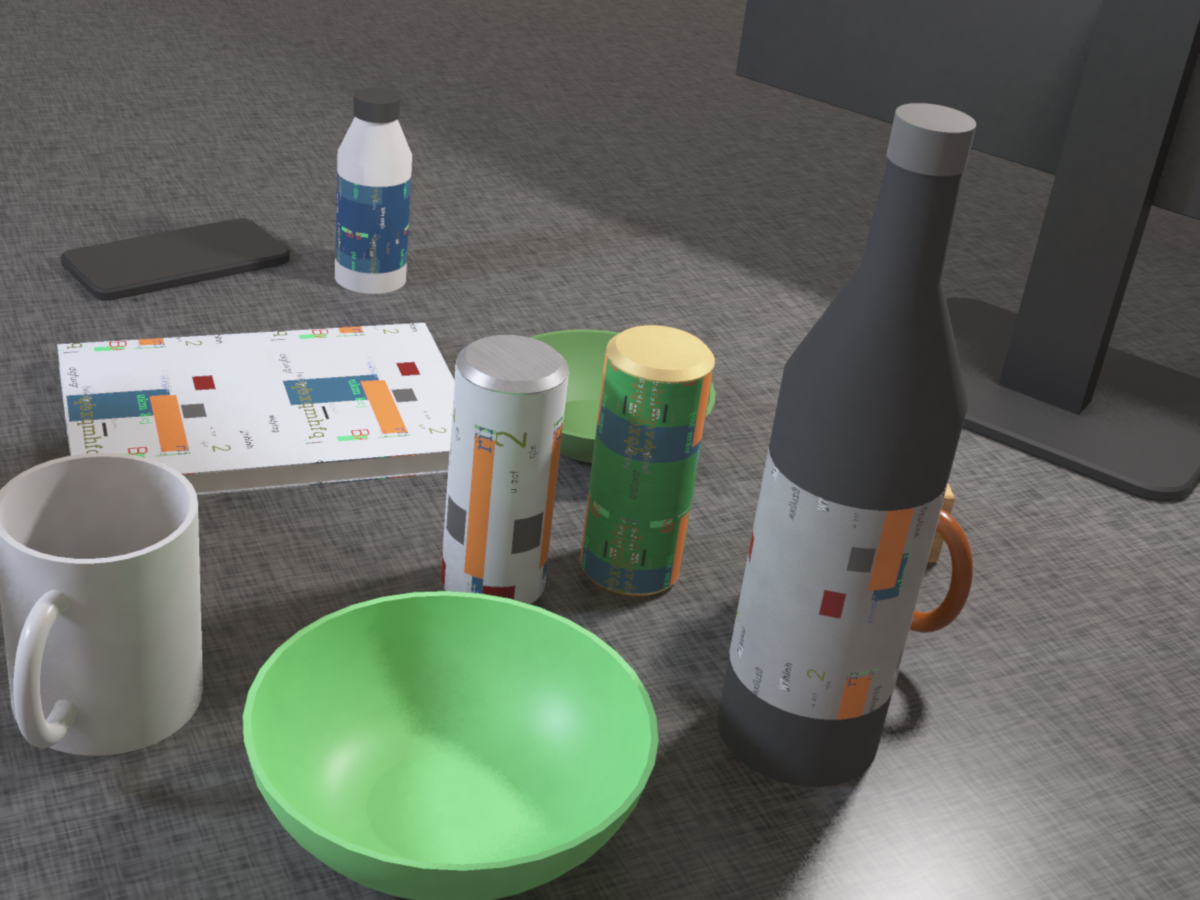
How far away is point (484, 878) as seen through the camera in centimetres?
59.3

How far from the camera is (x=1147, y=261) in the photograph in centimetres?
128.6

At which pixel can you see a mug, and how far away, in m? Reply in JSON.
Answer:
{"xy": [101, 607], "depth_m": 0.653}

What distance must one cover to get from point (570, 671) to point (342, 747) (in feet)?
0.344

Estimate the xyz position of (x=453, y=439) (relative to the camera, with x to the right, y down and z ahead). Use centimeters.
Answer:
(-7.0, -0.5, 76.9)

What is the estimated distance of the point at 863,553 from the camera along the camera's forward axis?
2.158 ft

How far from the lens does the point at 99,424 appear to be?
34.99 inches

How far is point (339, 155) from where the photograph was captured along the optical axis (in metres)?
1.055

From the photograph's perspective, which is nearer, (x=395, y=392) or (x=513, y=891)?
(x=513, y=891)

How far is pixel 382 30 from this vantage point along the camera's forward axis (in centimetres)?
157.3

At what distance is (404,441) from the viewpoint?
0.908m

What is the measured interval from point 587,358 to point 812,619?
0.359m

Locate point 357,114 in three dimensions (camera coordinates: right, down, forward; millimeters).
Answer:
(-156, -216, 1040)

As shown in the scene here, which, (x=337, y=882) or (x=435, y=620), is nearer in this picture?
(x=337, y=882)

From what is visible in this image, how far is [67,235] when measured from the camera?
111.7cm

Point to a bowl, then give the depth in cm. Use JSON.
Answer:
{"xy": [449, 743], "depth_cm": 71.7}

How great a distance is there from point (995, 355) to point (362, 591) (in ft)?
1.629

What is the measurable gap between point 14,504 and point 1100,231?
64.3cm

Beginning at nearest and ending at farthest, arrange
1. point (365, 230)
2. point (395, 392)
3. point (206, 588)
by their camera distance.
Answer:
point (206, 588) < point (395, 392) < point (365, 230)
